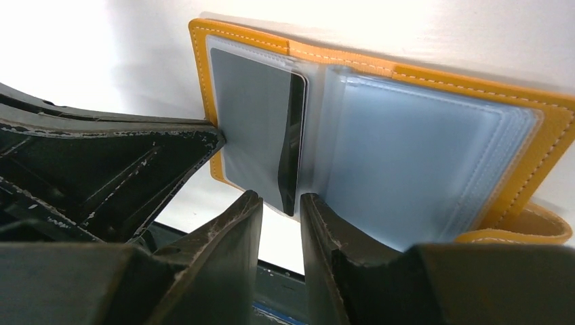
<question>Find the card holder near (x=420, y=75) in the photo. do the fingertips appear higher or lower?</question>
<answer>lower</answer>
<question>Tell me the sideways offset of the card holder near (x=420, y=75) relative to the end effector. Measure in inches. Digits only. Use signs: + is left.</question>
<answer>-2.1</answer>
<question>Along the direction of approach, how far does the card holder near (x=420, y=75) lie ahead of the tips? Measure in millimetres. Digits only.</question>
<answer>11</answer>
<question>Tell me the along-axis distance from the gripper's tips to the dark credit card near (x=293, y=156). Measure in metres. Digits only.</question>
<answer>0.017</answer>
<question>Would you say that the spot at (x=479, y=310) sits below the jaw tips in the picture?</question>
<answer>yes</answer>
